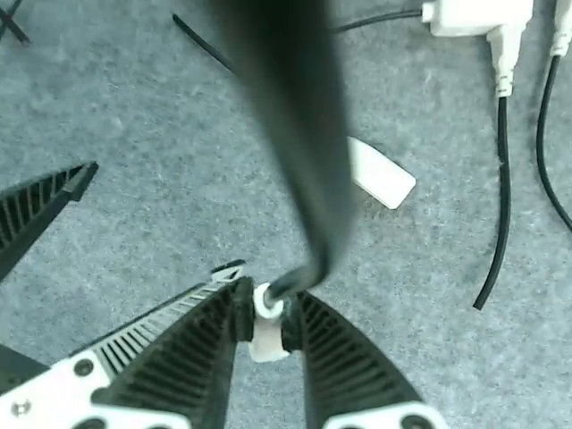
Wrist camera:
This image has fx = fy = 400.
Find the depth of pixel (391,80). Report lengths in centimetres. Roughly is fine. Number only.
25
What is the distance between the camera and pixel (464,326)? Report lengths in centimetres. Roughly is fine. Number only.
26
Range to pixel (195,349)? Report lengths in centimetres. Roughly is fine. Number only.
9
